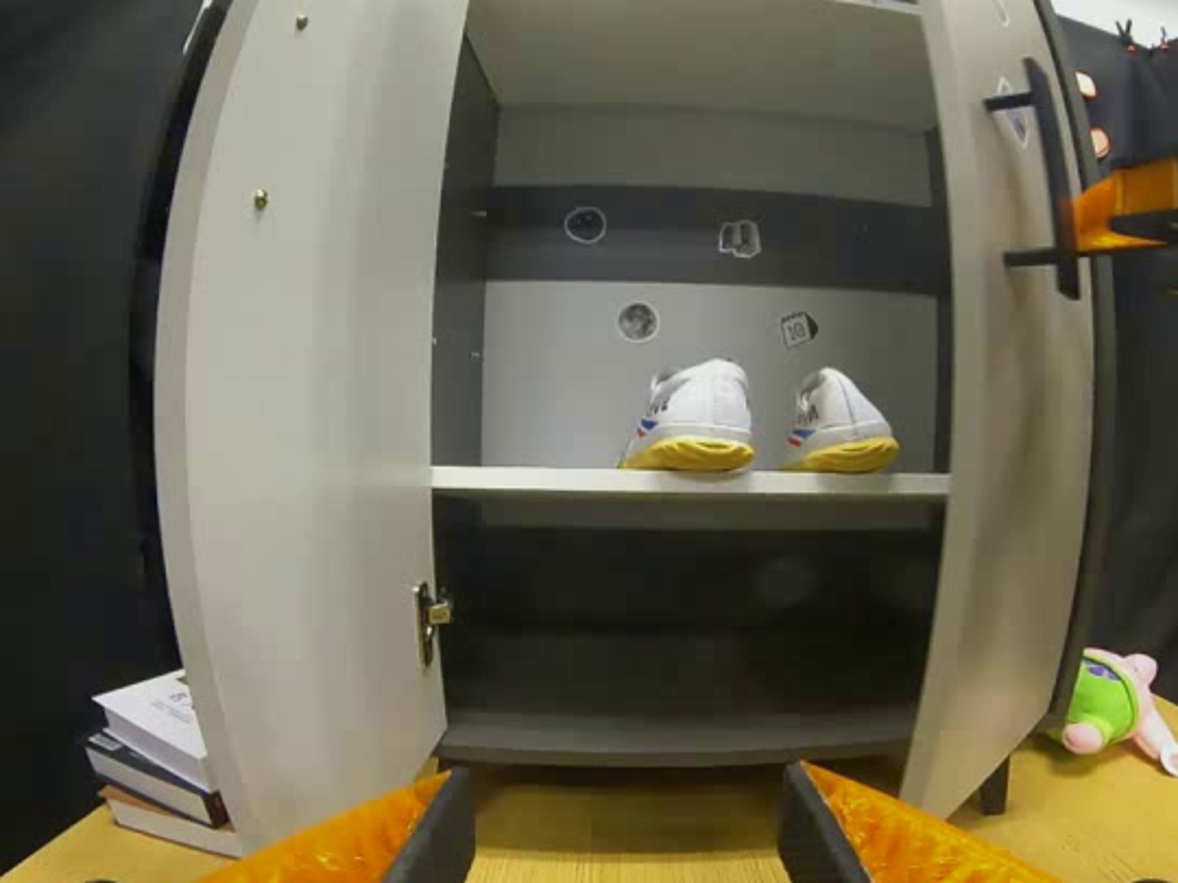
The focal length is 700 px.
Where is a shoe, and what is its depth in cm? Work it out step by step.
Pixel: (694, 417)
Endpoints: (642, 415), (749, 415)
Size in pixels = 749 − 642 = 107 px
Real size ≈ 6.9 cm
Depth = focal length × real size ÷ size in pixels = 700 × 6.9 ÷ 107 = 45.1 cm
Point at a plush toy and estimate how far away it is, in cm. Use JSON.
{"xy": [1111, 705], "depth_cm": 52.5}
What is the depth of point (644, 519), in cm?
70.8
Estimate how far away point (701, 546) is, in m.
0.714
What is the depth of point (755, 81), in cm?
56.8
